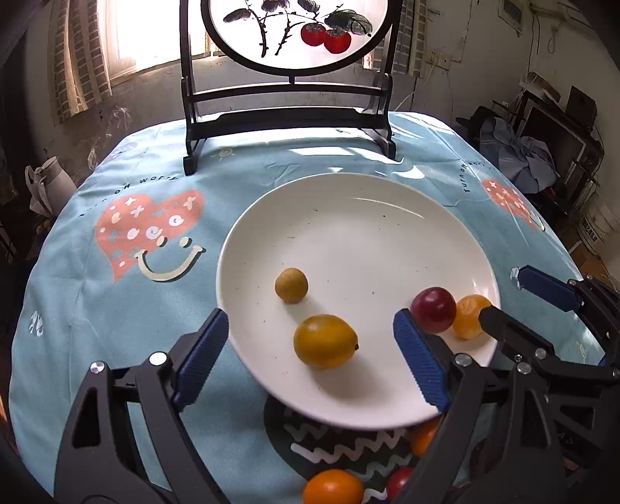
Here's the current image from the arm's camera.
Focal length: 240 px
For grasp planning: is the width of the small brown fruit at [291, 284] more than 50 mm? Reply YES or NO.
NO

How far should the white plate at [369, 242] move left/right, up/down and forward/back, in the camera's frame, to reach where the small brown fruit at [291, 284] is? Answer in millimeters.
75 mm left, then 33 mm down, then 61 mm back

